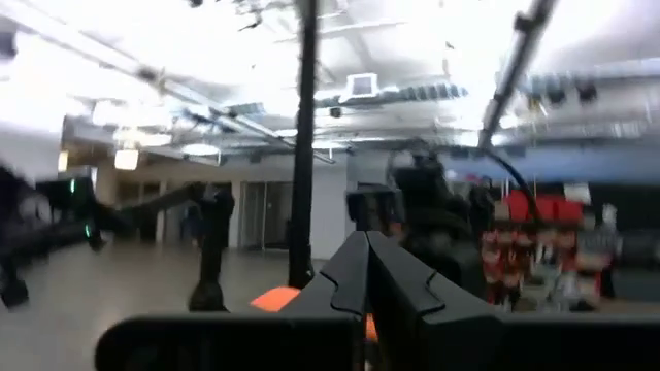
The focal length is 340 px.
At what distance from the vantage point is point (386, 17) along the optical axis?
10.421 ft

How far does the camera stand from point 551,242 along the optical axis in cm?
220.9

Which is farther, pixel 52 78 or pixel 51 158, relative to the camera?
pixel 51 158

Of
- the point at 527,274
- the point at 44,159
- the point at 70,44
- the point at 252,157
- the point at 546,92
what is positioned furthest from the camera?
the point at 252,157

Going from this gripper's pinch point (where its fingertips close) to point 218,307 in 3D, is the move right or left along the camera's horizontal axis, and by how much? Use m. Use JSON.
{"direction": "left", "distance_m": 0.288}

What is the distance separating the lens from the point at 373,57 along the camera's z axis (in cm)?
370.2

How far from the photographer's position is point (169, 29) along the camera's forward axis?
10.912 feet

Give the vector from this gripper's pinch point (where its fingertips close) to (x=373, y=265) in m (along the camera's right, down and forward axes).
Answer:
(0.000, 0.002, -0.023)

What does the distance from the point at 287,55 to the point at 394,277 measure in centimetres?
395.3

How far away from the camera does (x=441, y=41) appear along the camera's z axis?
340.8 cm

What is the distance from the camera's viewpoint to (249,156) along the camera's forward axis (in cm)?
584.6

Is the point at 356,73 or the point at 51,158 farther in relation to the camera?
the point at 51,158

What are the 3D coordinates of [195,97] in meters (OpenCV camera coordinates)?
(-1.797, -1.197, 4.390)

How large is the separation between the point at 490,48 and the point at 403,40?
0.903 metres

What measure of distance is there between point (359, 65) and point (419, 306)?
4045mm

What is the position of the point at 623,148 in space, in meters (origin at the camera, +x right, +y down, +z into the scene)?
(3.843, -0.513, 4.341)

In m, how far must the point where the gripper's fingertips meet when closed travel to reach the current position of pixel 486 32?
3.791

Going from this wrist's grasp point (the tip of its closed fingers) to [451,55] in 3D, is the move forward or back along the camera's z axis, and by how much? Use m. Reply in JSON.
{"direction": "forward", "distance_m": 3.474}

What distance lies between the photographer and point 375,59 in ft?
12.258

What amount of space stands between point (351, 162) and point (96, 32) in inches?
149.16

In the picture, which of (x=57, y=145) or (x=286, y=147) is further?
(x=286, y=147)

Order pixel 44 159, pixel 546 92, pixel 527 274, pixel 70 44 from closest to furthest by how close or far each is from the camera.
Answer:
pixel 527 274, pixel 70 44, pixel 546 92, pixel 44 159

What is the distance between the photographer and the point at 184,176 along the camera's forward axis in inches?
222.54

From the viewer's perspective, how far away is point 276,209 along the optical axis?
19.202ft

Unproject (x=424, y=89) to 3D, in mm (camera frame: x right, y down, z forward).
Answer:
(1159, -1232, 4149)

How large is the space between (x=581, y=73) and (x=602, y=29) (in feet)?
2.032

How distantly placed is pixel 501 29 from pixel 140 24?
3.528 m
